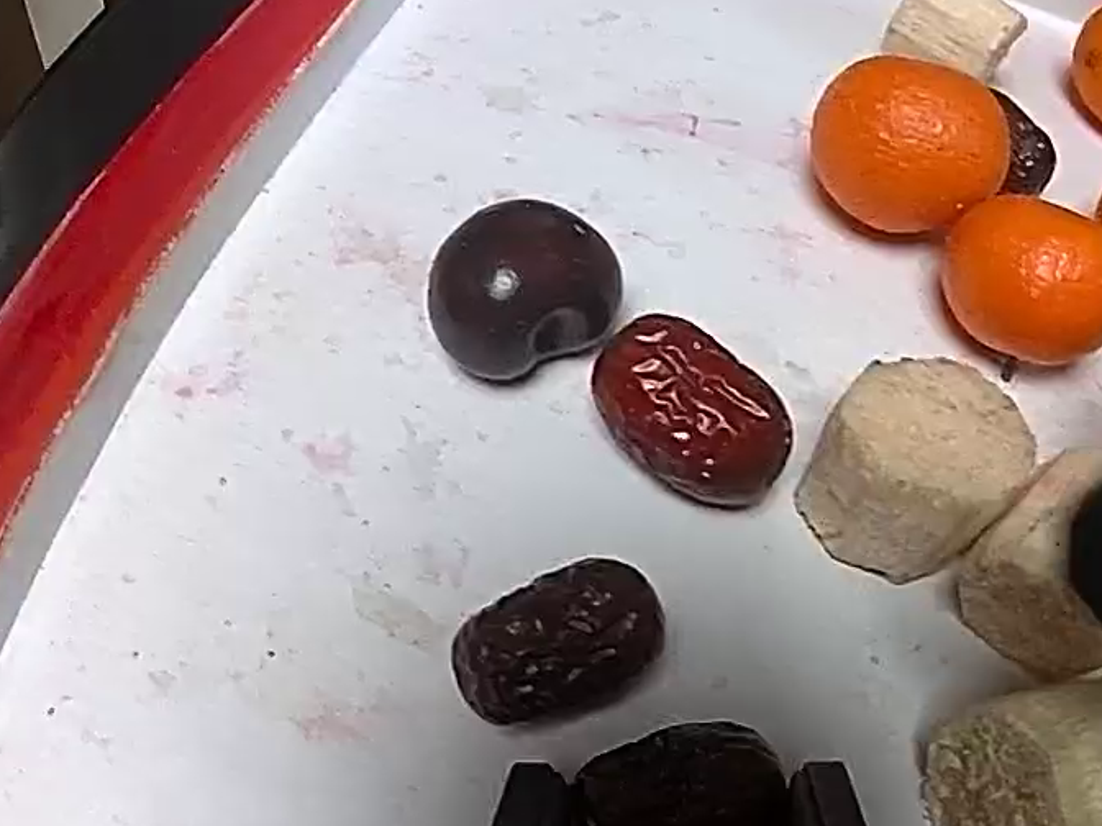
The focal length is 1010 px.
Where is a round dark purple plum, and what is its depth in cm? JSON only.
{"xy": [522, 290], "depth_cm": 14.4}
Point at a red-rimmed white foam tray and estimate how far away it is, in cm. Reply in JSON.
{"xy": [315, 113], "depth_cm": 18.4}
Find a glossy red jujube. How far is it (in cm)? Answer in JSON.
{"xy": [694, 410], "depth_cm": 14.1}
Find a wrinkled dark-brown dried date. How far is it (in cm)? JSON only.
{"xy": [678, 795], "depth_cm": 11.7}
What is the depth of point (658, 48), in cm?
20.7
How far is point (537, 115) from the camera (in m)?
0.191
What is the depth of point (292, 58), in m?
0.172
